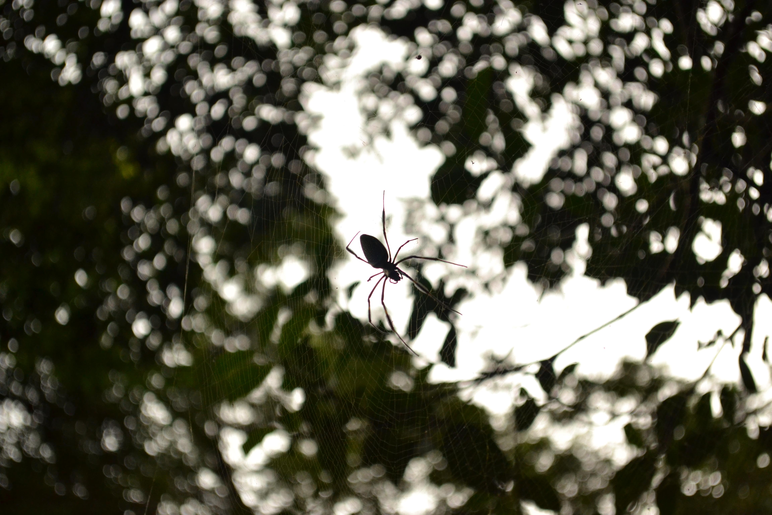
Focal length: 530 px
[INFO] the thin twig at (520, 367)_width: 0.005m
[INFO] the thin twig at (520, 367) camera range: 0.518m
